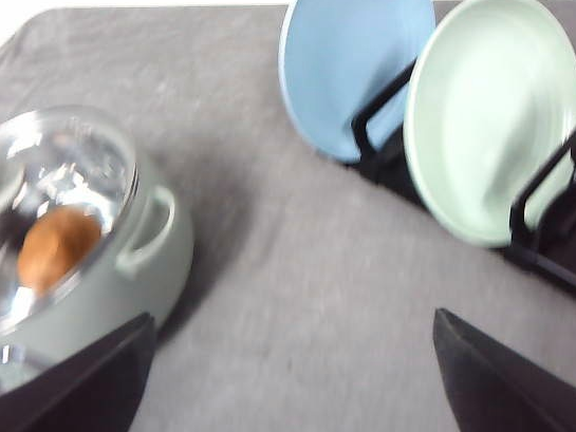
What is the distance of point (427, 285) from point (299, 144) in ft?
0.78

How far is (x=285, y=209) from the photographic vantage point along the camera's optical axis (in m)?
0.52

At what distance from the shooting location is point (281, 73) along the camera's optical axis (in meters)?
0.43

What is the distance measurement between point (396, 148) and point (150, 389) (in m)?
0.34

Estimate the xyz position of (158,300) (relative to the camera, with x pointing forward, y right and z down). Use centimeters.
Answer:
(43.3, -11.7, 7.6)

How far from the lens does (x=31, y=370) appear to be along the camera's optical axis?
15.38 inches

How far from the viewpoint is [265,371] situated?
422 mm

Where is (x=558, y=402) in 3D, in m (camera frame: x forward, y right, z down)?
(0.080, 0.045, 0.031)

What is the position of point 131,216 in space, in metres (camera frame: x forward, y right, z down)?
(0.394, -0.128, 0.000)

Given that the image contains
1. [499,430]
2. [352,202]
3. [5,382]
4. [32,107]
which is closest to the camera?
[499,430]

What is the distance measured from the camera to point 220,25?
2.535 ft

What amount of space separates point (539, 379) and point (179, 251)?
1.266ft

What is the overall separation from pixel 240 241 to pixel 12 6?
863 mm

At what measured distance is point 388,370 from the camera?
1.304 ft

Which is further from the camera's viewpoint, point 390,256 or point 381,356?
point 390,256

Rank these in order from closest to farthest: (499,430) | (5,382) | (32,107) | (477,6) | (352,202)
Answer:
(499,430)
(477,6)
(5,382)
(352,202)
(32,107)

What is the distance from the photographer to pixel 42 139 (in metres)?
0.49

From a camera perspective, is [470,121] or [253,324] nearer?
[470,121]

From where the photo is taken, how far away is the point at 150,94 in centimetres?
71.4

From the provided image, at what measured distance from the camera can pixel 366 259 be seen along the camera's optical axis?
0.46 m

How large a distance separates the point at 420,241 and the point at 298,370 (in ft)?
0.55

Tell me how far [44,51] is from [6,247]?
49.5 centimetres
